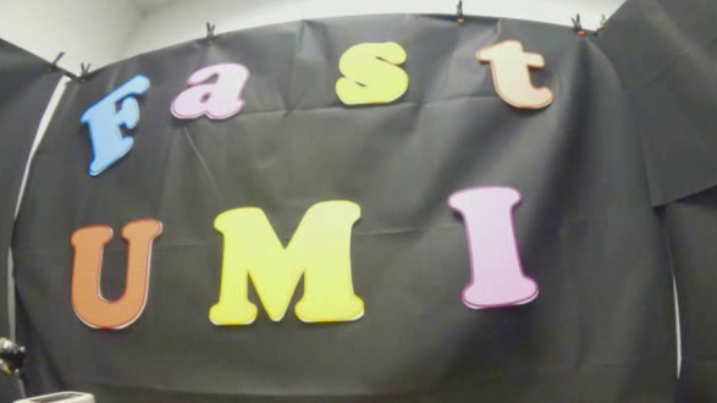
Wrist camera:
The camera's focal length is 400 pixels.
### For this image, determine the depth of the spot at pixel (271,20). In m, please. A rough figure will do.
1.22 m

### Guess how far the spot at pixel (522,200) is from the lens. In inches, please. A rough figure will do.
33 in

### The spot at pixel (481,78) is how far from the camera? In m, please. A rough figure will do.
0.99 m

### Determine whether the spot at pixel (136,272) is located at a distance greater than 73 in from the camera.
no

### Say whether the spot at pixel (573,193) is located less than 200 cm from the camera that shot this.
yes

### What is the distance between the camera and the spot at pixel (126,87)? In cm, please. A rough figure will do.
108 cm

